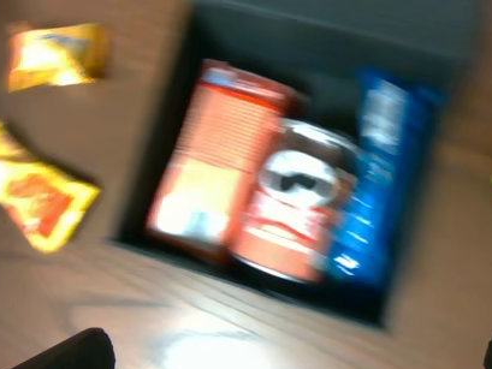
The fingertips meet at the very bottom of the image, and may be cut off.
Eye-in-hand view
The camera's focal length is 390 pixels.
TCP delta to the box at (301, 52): right: 0 centimetres; up: 6 centimetres; forward: 25 centimetres
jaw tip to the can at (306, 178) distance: 18 centimetres
